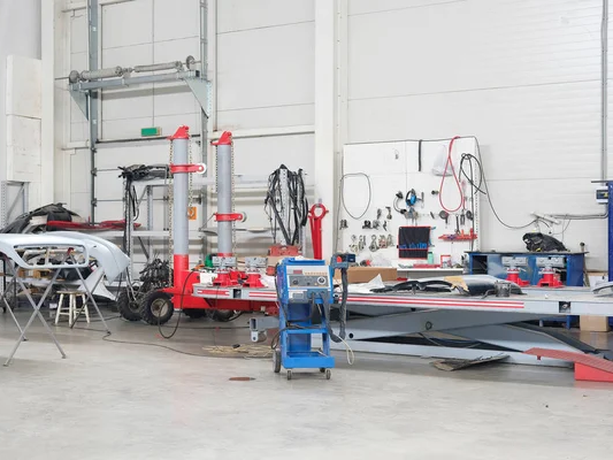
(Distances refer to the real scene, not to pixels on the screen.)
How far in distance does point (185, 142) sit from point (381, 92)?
3.17 meters

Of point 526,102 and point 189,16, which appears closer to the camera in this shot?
point 526,102

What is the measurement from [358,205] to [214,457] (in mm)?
6486

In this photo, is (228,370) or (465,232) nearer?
(228,370)

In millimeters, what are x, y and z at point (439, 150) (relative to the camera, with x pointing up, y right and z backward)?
(938, 1566, -9325)

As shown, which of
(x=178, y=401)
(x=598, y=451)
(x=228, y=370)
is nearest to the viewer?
(x=598, y=451)

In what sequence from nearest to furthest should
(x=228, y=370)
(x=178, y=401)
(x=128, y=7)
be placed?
(x=178, y=401), (x=228, y=370), (x=128, y=7)

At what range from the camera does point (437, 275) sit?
30.2 ft

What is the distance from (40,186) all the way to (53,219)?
3.77ft

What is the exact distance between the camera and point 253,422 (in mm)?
4197

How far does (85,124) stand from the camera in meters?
12.3

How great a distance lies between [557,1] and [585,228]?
2612 mm

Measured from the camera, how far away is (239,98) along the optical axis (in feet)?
36.0

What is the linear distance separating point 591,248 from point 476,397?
4.59 metres

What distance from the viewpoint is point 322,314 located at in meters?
5.65

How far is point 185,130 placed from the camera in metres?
7.95

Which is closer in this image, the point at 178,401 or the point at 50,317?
the point at 178,401

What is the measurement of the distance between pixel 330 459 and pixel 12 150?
9497 millimetres

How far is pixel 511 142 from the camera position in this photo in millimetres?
9316

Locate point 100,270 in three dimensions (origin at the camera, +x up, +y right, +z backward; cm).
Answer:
(-46, -232, -891)

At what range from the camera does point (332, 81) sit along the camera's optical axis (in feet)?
32.7

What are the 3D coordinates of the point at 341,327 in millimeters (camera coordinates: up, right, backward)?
(-703, 249, -5740)

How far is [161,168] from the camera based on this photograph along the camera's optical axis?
10.8 meters
